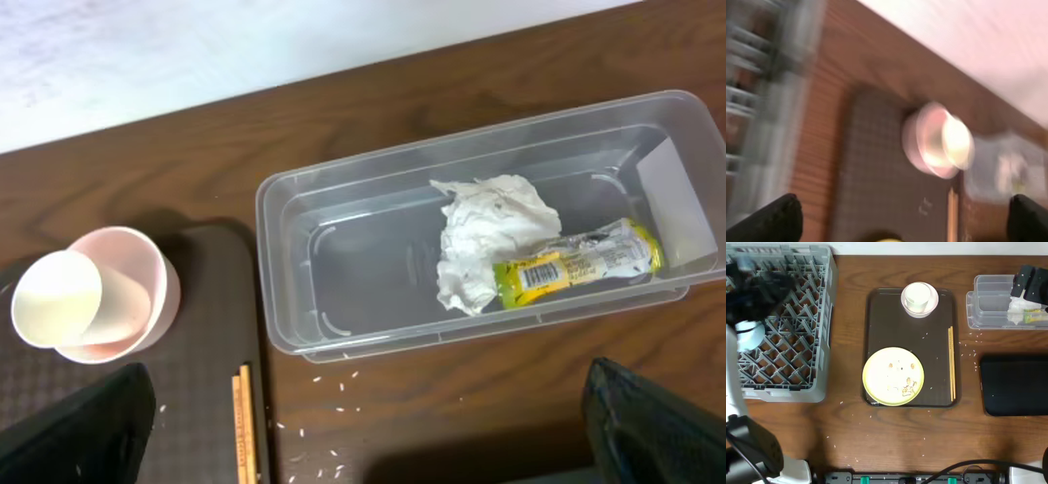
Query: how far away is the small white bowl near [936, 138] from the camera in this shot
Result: ~443 mm
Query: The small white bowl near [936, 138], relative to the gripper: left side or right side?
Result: Right
